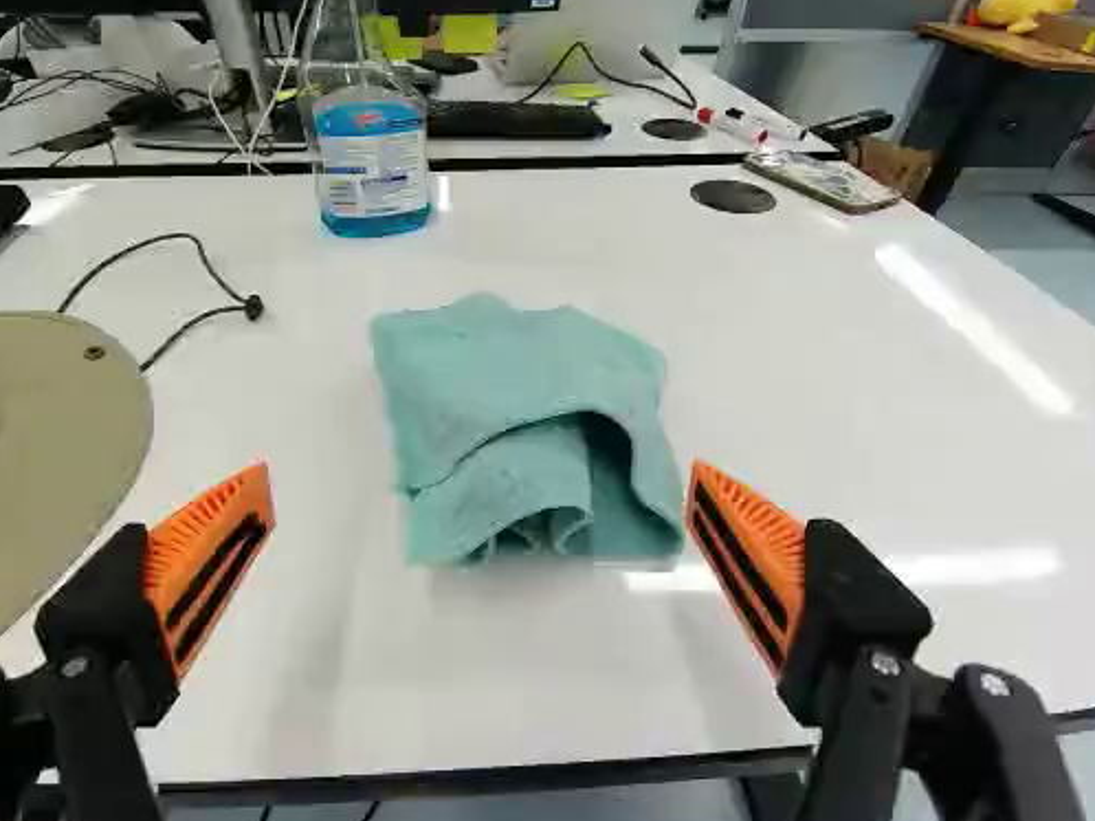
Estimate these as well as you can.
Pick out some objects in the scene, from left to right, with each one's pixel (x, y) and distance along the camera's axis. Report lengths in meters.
black keyboard: [447, 119], 0.705 m
yellow sticky note: [458, 34], 0.744 m
teal cloth: [515, 430], 0.219 m
cardboard box: [904, 170], 1.955 m

